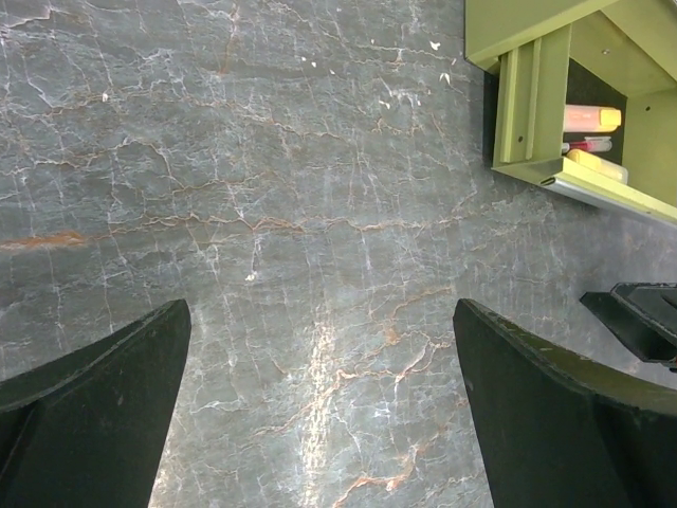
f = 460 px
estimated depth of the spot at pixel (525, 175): 349 millimeters
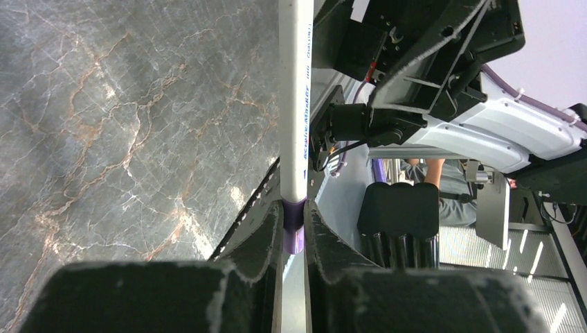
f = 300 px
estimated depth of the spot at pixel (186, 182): 227 millimeters
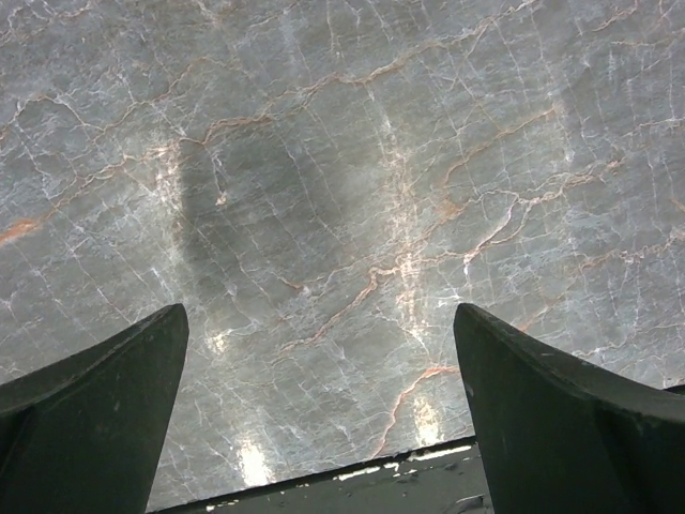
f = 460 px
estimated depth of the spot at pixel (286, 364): 235 millimeters
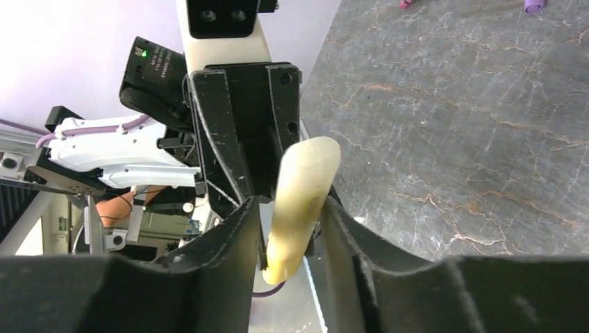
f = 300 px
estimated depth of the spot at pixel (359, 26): 488 millimeters
